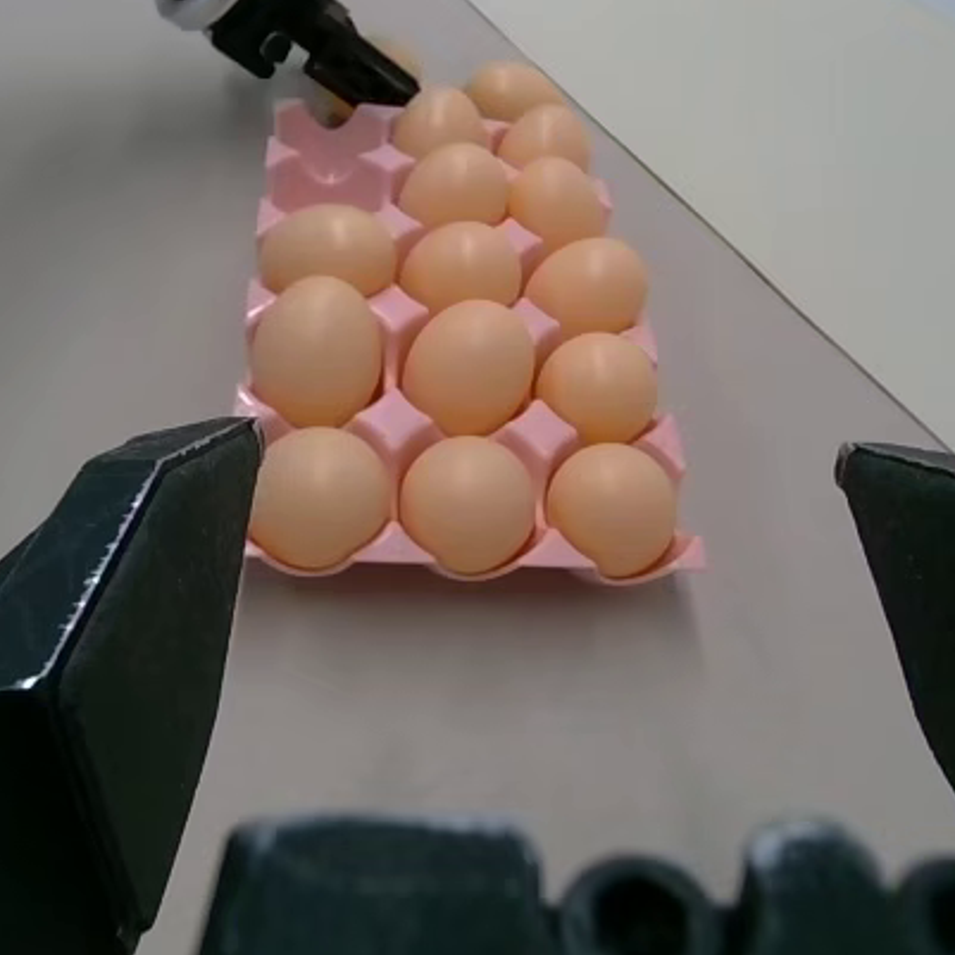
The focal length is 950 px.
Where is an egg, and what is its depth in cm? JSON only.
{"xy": [465, 496], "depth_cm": 24.9}
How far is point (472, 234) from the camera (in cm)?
31.6
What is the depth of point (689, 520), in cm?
30.7
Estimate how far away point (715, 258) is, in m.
0.41
